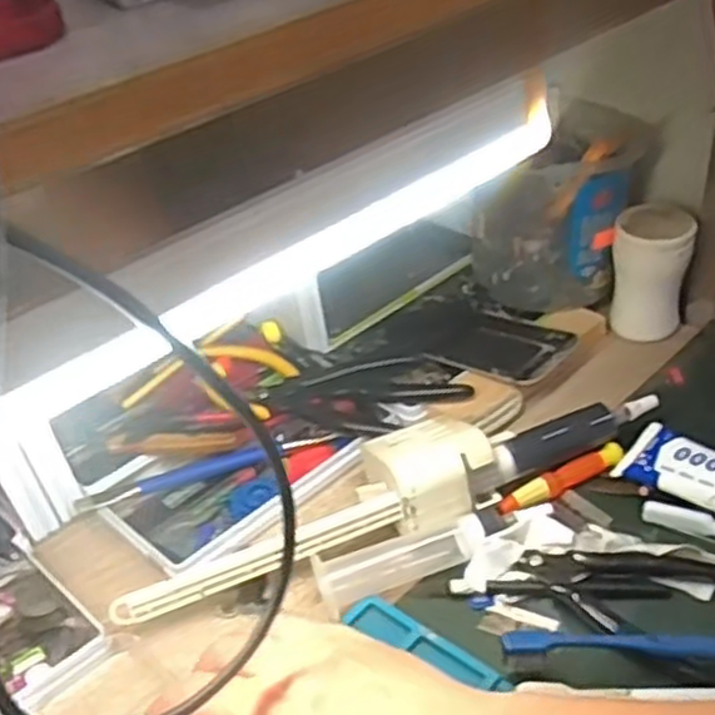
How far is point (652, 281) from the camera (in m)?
0.60
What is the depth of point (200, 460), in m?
0.55
